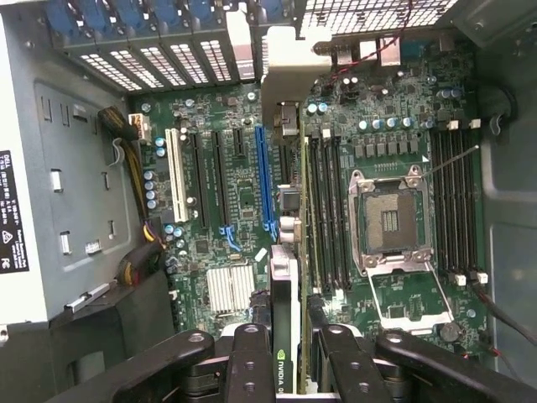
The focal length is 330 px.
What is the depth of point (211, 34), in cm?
20.6
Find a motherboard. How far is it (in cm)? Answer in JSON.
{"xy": [381, 125], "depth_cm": 31.2}
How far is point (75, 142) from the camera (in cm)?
22.3
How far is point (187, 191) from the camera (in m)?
0.317
